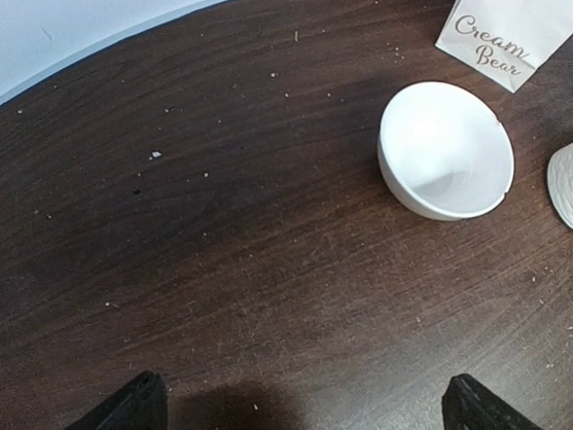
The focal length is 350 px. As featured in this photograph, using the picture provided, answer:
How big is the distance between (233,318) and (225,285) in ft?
0.090

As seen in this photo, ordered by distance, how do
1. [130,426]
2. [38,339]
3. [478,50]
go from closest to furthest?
1. [130,426]
2. [38,339]
3. [478,50]

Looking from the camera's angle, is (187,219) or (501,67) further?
(501,67)

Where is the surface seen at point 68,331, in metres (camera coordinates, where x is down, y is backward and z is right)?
(0.105, -0.260, -0.199)

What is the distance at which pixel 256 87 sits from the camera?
1.069 ft

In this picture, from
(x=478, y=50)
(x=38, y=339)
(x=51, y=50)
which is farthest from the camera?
(x=51, y=50)

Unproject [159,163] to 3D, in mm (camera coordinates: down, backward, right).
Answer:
(-48, -304, -117)

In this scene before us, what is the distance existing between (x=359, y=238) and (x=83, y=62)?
373mm

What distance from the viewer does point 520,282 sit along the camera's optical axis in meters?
0.273

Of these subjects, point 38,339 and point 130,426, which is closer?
point 130,426

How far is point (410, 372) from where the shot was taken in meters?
0.253

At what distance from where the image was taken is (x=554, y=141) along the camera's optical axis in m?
0.316

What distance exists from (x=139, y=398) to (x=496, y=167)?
0.285m

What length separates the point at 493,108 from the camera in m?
0.325

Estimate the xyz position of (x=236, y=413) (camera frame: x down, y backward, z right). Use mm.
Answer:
(158, -245, -42)

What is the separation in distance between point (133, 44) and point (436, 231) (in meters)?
0.385

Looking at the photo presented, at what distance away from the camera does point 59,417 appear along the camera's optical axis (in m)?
0.237

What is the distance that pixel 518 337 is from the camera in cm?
25.9

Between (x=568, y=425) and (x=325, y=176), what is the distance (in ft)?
1.206

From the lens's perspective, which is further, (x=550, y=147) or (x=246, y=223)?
(x=550, y=147)

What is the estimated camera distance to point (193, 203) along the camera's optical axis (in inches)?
11.53

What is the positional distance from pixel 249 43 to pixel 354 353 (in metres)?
0.322

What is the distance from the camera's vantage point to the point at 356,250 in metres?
0.282
